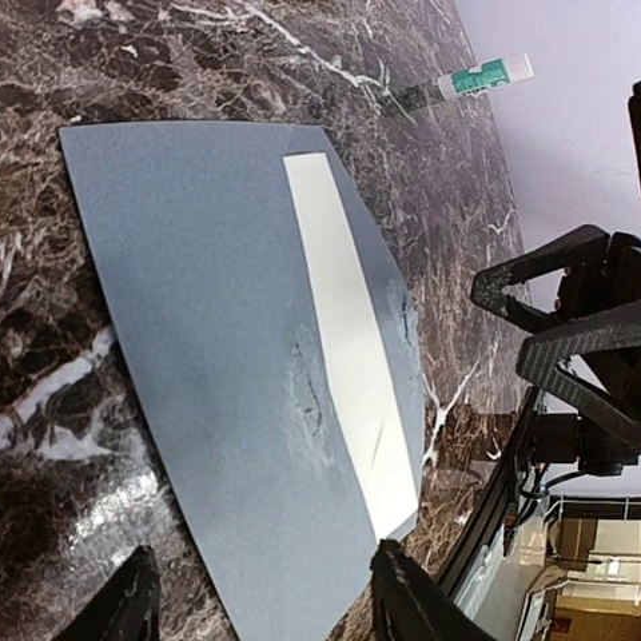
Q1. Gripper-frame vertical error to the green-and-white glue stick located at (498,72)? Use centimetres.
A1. 15.5 up

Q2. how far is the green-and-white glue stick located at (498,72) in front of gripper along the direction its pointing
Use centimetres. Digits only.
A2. 31.8

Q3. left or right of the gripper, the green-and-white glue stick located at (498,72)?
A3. right

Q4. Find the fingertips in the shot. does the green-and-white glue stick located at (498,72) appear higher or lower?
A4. higher

